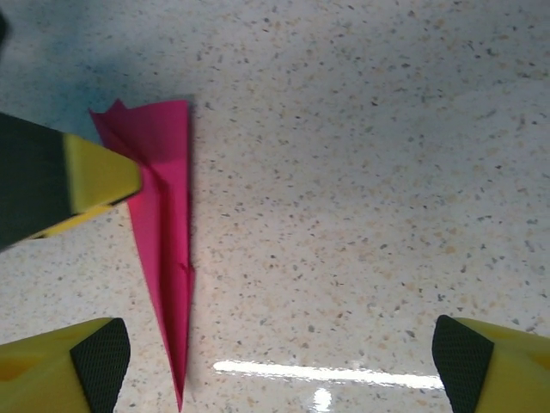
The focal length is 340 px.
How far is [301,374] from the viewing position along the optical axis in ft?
0.607

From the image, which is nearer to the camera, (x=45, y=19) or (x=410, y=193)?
(x=410, y=193)

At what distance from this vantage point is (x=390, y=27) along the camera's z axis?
0.542ft

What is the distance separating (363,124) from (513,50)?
0.070m

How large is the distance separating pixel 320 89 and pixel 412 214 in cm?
8.0

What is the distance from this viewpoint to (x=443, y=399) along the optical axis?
15.8 centimetres

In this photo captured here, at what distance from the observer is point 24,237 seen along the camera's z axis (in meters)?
0.137

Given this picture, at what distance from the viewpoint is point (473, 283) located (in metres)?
0.153

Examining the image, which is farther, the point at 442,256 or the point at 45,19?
the point at 45,19

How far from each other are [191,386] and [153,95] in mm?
192

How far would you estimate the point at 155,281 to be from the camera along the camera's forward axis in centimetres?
21.6

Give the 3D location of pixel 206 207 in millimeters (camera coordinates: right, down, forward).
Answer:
(-43, -1, 208)

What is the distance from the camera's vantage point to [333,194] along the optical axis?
177mm

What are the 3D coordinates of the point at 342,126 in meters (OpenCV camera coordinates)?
(0.034, -0.043, 0.175)

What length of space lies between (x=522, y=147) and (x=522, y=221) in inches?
1.27

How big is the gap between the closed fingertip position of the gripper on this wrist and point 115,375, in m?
0.045

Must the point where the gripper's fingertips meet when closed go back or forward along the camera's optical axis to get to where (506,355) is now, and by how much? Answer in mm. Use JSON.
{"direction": "back", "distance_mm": 26}

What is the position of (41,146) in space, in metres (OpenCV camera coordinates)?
(-0.099, -0.027, 0.141)

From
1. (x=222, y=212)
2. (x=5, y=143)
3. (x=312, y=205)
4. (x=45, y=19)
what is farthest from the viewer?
(x=45, y=19)

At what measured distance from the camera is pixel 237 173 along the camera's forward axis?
199 mm

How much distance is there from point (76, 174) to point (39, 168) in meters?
0.014

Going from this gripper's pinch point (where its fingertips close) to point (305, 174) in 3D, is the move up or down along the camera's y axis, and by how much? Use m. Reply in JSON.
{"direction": "up", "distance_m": 0.054}

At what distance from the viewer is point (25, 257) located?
27.8 centimetres

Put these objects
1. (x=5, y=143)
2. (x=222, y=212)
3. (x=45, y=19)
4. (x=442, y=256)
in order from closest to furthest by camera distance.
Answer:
(x=5, y=143), (x=442, y=256), (x=222, y=212), (x=45, y=19)

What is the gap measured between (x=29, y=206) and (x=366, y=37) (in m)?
0.174

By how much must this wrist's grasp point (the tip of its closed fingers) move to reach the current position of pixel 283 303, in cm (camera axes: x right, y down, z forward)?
(0.2, 1.8, 9.6)

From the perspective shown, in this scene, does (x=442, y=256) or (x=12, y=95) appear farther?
(x=12, y=95)
